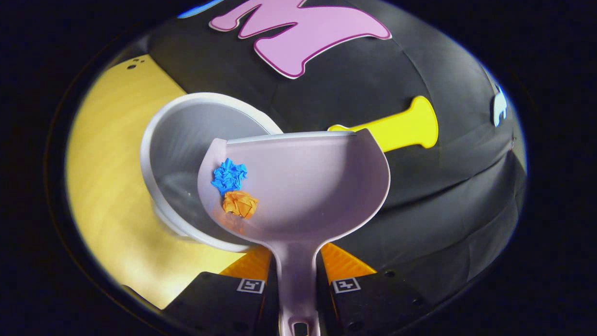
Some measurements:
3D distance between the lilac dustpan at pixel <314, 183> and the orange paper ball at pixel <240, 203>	8.2 cm
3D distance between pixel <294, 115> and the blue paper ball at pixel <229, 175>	22.2 cm
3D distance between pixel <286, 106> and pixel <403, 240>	68.8 cm
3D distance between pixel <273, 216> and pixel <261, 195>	2.9 cm
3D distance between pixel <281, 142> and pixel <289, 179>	5.2 cm
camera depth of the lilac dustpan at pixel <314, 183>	16.1 cm
